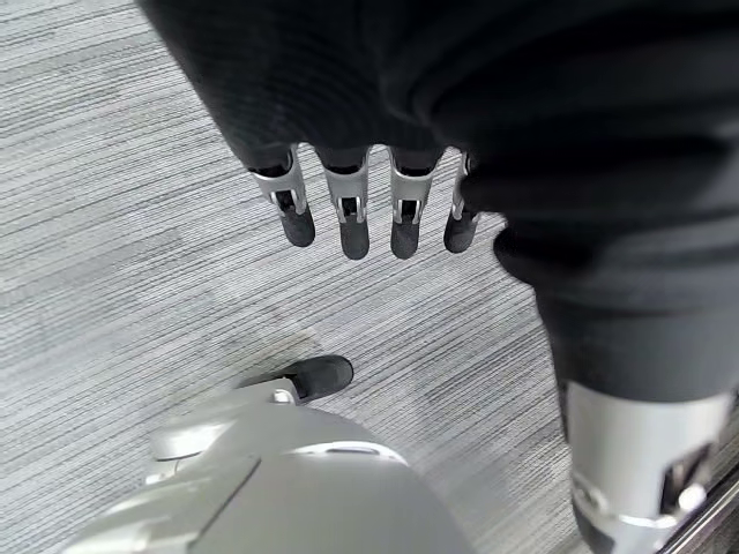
**Now determine: the spot at pixel (494, 498) or the spot at pixel (520, 209), which is farther from the camera?**
It would be the spot at pixel (494, 498).

**distance from camera to the spot at pixel (31, 77)? Report lengths in inches.**
That's 20.9 inches.

**please estimate depth for the spot at pixel (455, 436)
Report lengths in inches.**
Depth: 25.8 inches.

**In this picture, how far from the camera is the spot at pixel (395, 305)? Report lengths in inches.**
Looks like 24.9 inches.

**What's the camera depth reading for the spot at pixel (540, 391)? Report lengths in inches.**
It's about 28.0 inches away.

**So how far away from us is the spot at pixel (211, 526) in this picture? Report lengths in inches.**
About 5.1 inches.

